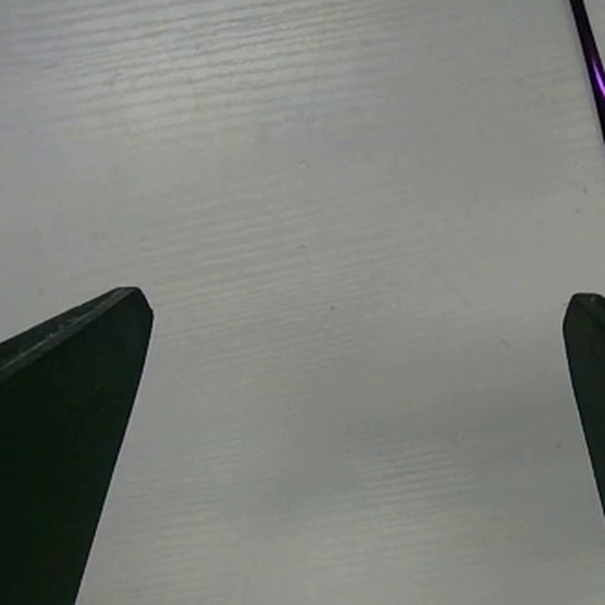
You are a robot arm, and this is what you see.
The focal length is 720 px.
| the slim purple fork at pixel <574, 11> forward distance from tips along the tool axis (meters) | 0.148 |
